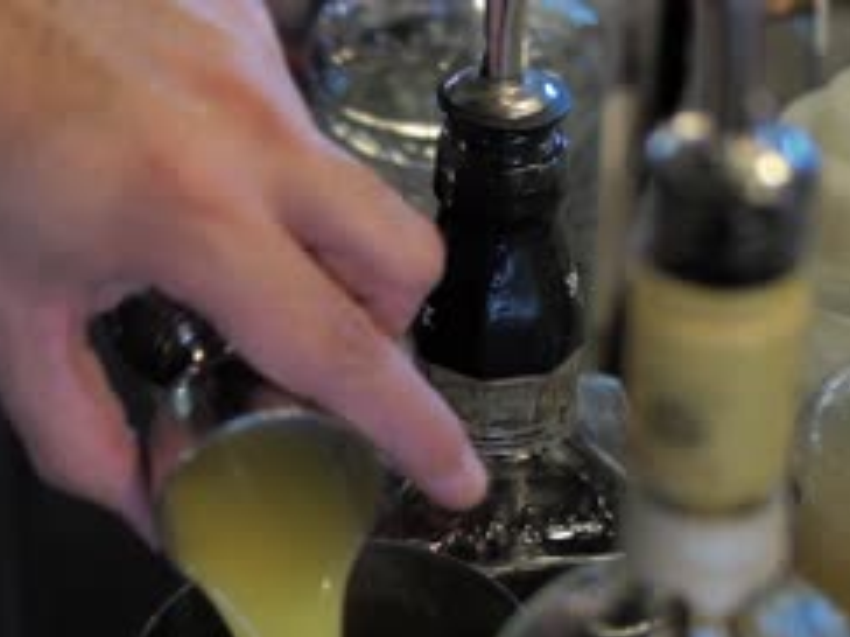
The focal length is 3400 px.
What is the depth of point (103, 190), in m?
1.014
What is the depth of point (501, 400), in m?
1.061
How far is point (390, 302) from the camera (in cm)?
102.4
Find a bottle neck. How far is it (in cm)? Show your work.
Position in the image: (501, 257)
Endpoints: (498, 379), (505, 131)
Apparent size = sqrt((505 - 498)^2 + (379 - 131)^2) = 248 px
Physical size ≈ 7.5 cm
Distance from the camera = focal length * physical size / apparent size = 3400 * 7.5 / 248 = 102.8 cm
